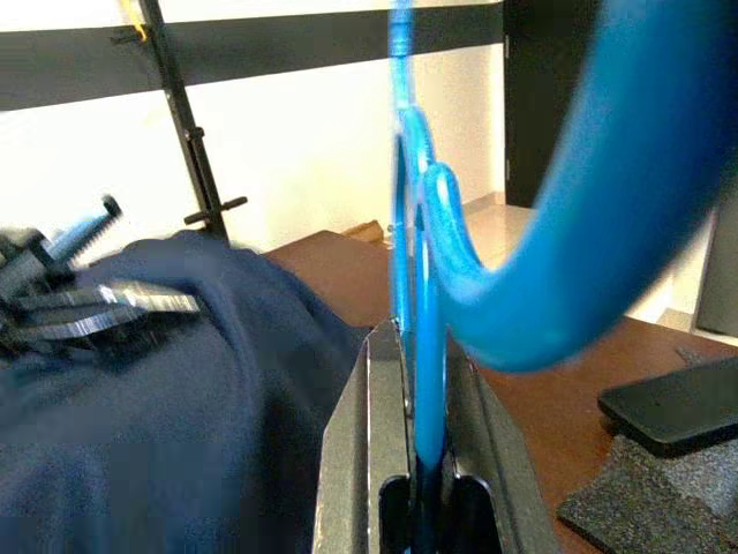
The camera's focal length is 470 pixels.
Camera-to-point (461,508) range in centimetres?

Point (461,508) sits 6.6 centimetres from the camera.

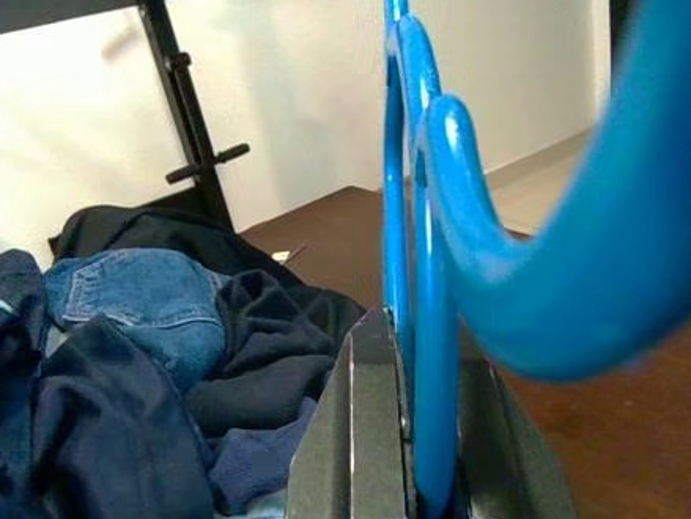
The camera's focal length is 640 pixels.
Camera-to-point (414,71) range in centimetres?

Point (414,71) sits 8.3 centimetres from the camera.

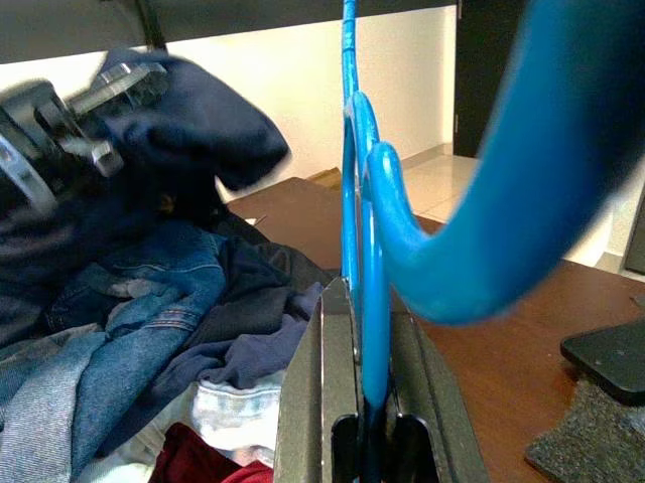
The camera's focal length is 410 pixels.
Camera-to-point (128,392) range in centimetres?

Point (128,392) sits 22.6 centimetres from the camera.

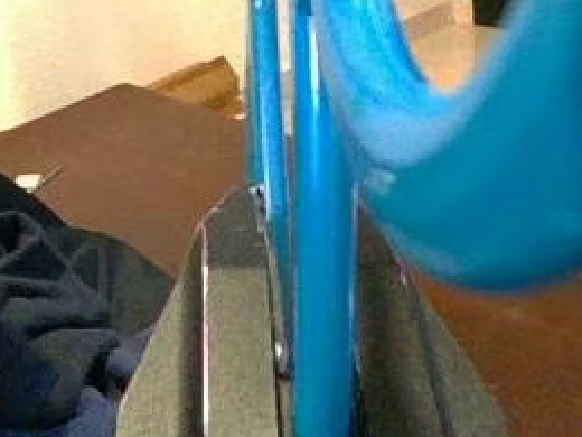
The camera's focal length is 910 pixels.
Camera-to-point (195,402) range in centimetres?

Point (195,402) sits 7.4 centimetres from the camera.

